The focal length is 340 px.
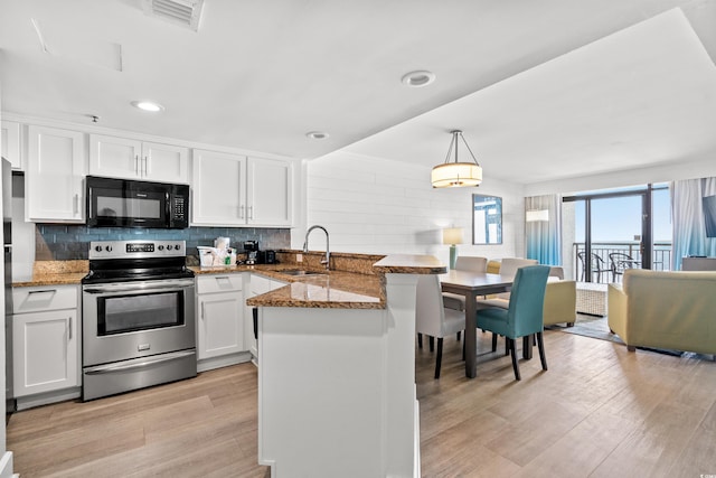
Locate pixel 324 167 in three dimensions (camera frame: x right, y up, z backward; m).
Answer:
(-0.42, 0.91, -4.33)

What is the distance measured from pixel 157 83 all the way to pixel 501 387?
3141mm

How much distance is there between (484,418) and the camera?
7.02 feet

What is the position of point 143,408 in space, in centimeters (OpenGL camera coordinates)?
(-146, -115, -232)

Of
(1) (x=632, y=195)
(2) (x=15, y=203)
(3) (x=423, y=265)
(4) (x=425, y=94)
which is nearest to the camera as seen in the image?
(3) (x=423, y=265)

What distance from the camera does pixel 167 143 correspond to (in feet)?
10.1

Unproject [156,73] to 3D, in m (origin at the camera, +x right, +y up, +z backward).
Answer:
(-1.15, 0.95, -1.95)

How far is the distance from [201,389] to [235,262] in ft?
4.11

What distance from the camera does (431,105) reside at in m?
2.37

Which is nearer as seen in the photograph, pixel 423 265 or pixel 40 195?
pixel 423 265

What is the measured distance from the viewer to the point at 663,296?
322 centimetres

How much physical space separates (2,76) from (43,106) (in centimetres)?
45

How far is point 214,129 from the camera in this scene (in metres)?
2.89

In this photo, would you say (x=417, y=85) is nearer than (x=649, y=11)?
No

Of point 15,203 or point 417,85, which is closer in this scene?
point 417,85

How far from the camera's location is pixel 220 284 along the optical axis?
3014 millimetres

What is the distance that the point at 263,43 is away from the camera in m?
1.68

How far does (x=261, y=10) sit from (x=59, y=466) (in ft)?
7.86

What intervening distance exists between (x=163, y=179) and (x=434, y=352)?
3.03 m

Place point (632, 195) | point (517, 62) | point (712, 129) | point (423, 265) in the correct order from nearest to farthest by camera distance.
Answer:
point (423, 265), point (517, 62), point (712, 129), point (632, 195)

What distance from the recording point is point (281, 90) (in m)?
2.19

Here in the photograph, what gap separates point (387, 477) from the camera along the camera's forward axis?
1439mm

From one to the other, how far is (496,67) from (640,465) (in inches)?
84.7
